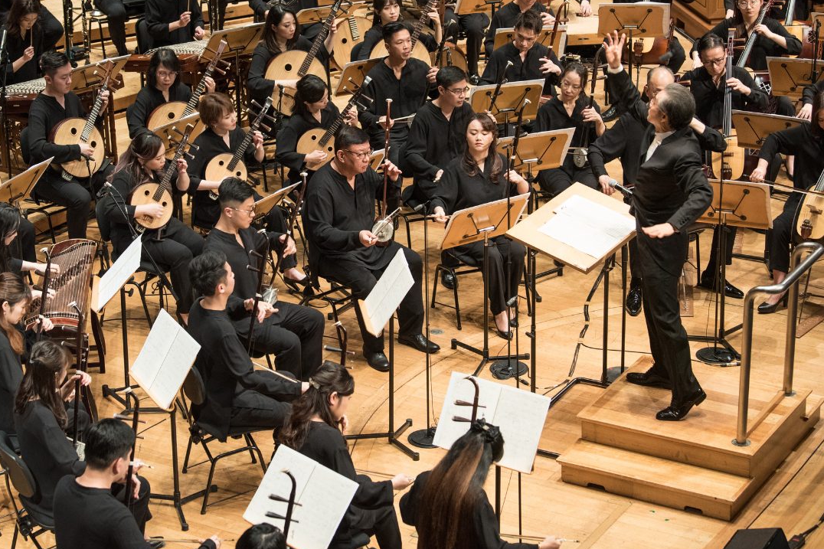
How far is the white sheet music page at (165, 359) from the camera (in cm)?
1114.8
